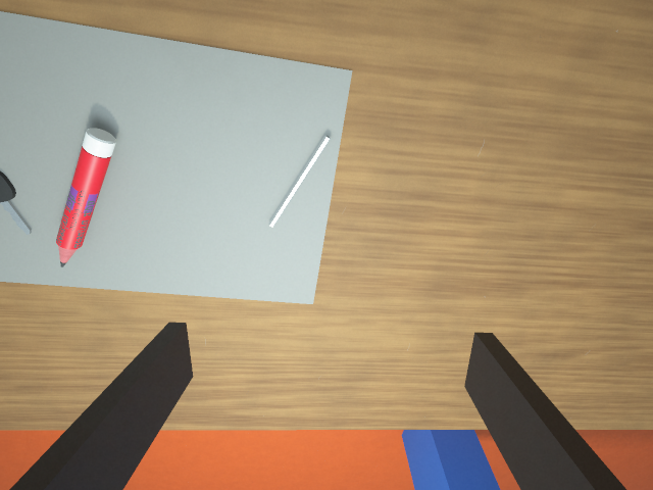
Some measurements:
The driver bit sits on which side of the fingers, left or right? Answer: Compared with the jaws, the driver bit is off to the left.
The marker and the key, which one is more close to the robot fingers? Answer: For the marker versus the key, the item nearer the tool tip is the marker.
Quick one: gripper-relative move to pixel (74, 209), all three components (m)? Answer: The move that takes the tool tip to pixel (74, 209), in its own frame, is 0.183 meters left, 0.023 meters up and 0.125 meters forward.
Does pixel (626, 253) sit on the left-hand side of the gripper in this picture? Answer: nope
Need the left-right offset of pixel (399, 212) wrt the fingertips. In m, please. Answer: The arm's lateral step to align the jaws with pixel (399, 212) is 0.055 meters right.
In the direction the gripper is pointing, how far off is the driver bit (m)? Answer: The gripper's remaining advance to be level with the driver bit is 0.145 meters.
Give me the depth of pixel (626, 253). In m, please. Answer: Pixel (626, 253) has a depth from the camera of 0.290 meters.
